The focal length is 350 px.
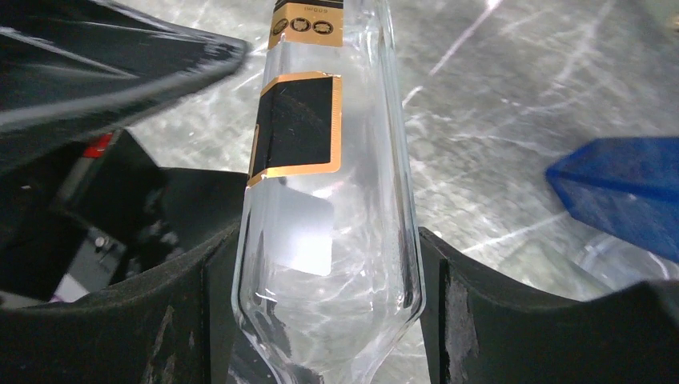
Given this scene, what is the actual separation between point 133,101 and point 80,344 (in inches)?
2.89

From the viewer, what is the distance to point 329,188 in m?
0.127

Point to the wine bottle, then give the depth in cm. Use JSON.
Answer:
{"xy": [324, 200], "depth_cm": 12.5}

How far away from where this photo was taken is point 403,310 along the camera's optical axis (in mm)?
115

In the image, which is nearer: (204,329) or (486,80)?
(204,329)

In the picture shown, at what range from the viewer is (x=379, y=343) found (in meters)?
0.116

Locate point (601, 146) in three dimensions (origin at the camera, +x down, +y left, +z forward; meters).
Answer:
(-0.037, -0.216, 0.290)

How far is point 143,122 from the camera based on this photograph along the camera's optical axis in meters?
0.388

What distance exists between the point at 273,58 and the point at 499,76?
0.249 metres

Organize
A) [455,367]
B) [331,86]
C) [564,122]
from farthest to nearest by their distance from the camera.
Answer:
[564,122] > [331,86] > [455,367]

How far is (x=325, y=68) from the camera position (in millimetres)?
156

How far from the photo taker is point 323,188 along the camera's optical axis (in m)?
0.127

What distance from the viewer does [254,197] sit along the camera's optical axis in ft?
0.417

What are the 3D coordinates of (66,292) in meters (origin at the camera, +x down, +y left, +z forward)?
(0.128, 0.350, 0.431)

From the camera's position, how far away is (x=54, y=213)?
15.2cm

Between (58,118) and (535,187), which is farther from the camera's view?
(535,187)

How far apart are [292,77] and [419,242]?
0.089 meters

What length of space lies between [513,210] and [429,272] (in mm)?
260
